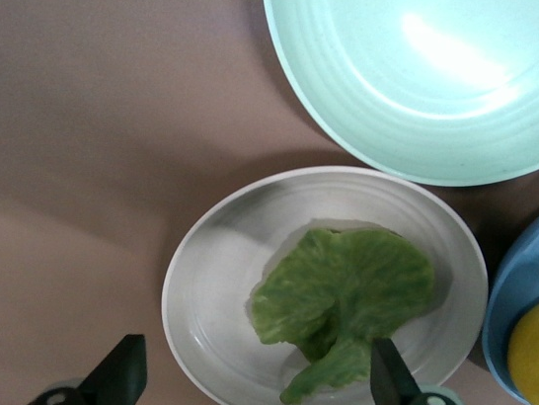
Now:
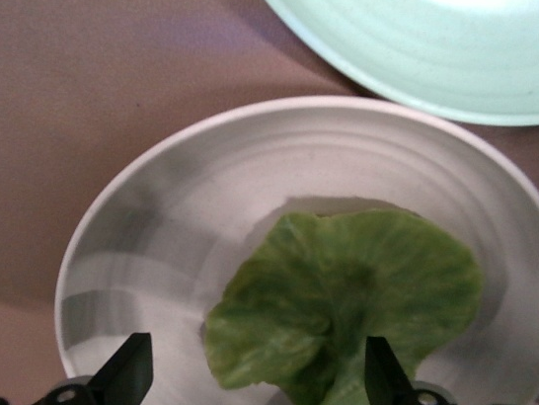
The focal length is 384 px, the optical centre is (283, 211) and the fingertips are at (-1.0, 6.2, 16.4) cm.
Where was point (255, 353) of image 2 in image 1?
[284, 319]
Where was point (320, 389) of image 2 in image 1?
[325, 348]
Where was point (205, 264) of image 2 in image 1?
[255, 258]
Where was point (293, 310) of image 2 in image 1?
[311, 292]
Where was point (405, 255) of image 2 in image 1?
[385, 258]
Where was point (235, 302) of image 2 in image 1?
[273, 285]
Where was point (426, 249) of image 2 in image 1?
[399, 255]
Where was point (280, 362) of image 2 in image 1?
[300, 326]
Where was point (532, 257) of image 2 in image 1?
[465, 263]
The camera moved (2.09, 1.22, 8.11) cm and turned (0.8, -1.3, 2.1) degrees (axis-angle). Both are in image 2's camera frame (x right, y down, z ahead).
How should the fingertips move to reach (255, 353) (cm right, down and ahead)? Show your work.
Same point in image 1: (284, 319)
Lens distortion: small
Without the rotation = (284, 319) rotated by (-0.8, 1.3, -2.1) degrees = (297, 325)
Shift in x = 297 - 255 = 42 px
Pixels from centre = 297 - 283 = 14 px
Depth = (focal length * move right - pixels from centre * move ahead) / shift = (384 * 2.09 - 14 * 8.11) / 42 = (802.56 - 113.54) / 42 = 689.02 / 42 = 16.4 cm
Right of the camera = (x - centre x) * depth / focal length = (255 - 283) * 16.4 / 384 = -1.2 cm
Down from the camera = (y - centre y) * depth / focal length = (353 - 211) * 16.4 / 384 = 6.1 cm
Offset = (right, down, depth) - fingertips = (-1.2, 6.1, 16.4) - (-1.0, 6.2, 16.4) = (-0.2, -0.1, 0.0) cm
Between the fingers? yes
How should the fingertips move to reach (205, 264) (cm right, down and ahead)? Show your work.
Same point in image 1: (255, 258)
Lens distortion: small
Without the rotation = (255, 258) rotated by (-0.8, 1.3, -2.1) degrees = (266, 264)
Shift in x = 266 - 205 = 61 px
Pixels from centre = 266 - 283 = -17 px
Depth = (focal length * move right - pixels from centre * move ahead) / shift = (384 * 2.09 - (-17) * 8.11) / 61 = (802.56 - (-137.87)) / 61 = 940.43 / 61 = 15.4 cm
Right of the camera = (x - centre x) * depth / focal length = (205 - 283) * 15.4 / 384 = -3.1 cm
Down from the camera = (y - centre y) * depth / focal length = (264 - 211) * 15.4 / 384 = 2.1 cm
Offset = (right, down, depth) - fingertips = (-3.1, 2.1, 15.4) - (-1.0, 6.2, 16.4) = (-2.1, -4.1, -1.0) cm
Between the fingers? no
